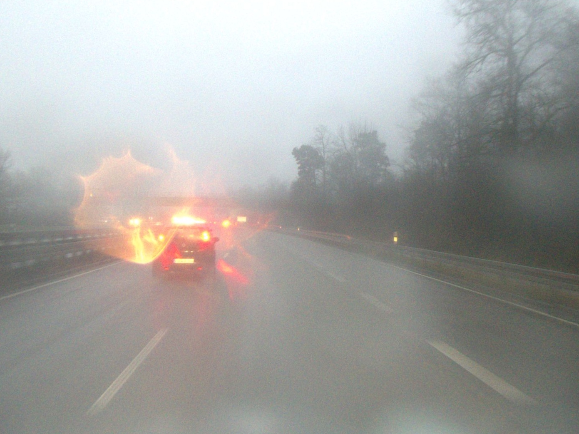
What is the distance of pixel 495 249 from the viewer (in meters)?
36.1

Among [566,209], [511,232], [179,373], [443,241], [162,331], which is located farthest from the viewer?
[443,241]

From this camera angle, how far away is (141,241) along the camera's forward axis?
15994mm

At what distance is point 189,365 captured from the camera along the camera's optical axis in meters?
7.00

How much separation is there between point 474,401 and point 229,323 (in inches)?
177

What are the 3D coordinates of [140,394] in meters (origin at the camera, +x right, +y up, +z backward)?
(-1.36, -1.54, -6.10)

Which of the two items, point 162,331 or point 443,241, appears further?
point 443,241

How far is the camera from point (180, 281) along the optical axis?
53.0 ft

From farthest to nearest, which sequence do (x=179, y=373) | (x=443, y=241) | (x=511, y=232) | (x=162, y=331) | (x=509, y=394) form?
(x=443, y=241) → (x=511, y=232) → (x=162, y=331) → (x=179, y=373) → (x=509, y=394)

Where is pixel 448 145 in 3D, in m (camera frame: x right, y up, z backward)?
(9.55, 4.07, -40.65)

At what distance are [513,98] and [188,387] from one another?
37.3 m

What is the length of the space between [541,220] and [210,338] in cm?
2817

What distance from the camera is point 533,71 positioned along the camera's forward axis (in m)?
38.5

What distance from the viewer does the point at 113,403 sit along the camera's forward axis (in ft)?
18.8

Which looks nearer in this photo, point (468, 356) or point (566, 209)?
point (468, 356)

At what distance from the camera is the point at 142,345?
27.0ft

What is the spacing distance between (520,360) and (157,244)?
10045 millimetres

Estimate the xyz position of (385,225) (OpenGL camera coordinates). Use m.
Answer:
(4.40, -0.39, -30.91)

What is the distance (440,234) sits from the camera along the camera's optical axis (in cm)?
4591

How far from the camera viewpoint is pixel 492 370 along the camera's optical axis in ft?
23.9

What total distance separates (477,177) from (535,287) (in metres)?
19.3

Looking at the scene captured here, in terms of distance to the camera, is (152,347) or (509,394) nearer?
(509,394)

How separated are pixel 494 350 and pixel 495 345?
586mm
